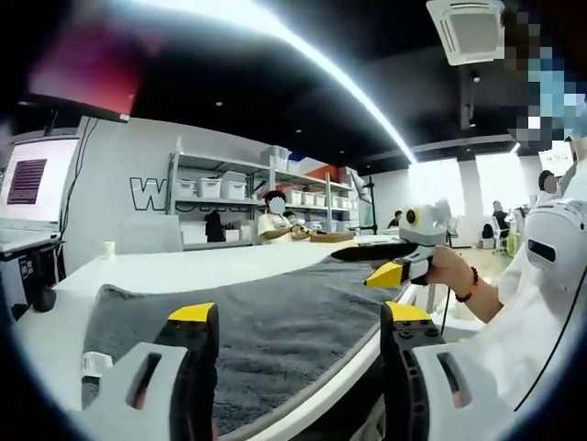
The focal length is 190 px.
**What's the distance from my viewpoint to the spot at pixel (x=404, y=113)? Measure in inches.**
109.6 inches

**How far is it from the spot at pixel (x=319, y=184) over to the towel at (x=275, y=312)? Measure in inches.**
153.6 inches

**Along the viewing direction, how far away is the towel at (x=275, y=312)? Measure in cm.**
27.3 centimeters

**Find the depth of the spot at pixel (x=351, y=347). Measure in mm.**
171 millimeters

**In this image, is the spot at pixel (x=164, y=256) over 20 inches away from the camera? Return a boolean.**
true

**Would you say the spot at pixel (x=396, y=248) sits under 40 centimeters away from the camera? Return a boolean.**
true

